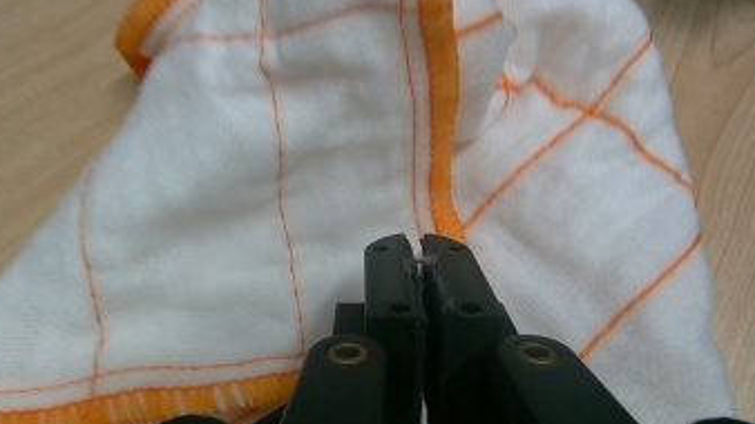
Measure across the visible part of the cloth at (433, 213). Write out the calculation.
Actual size ~ 17.5 cm
Edge pixels: (4, 276), (689, 176)
Size in pixels = sqrt((689 - 4)**2 + (276 - 176)**2) = 692 px
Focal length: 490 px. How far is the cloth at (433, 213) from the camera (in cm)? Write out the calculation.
Distance = focal length * actual size / size in pixels = 490 * 17.5 / 692 = 12.4 cm
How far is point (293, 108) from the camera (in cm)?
12.1
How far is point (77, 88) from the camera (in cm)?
16.7
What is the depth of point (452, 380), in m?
0.078
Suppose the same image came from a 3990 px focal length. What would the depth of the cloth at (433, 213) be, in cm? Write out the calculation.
Distance = focal length * actual size / size in pixels = 3990 * 17.5 / 692 = 100.9 cm
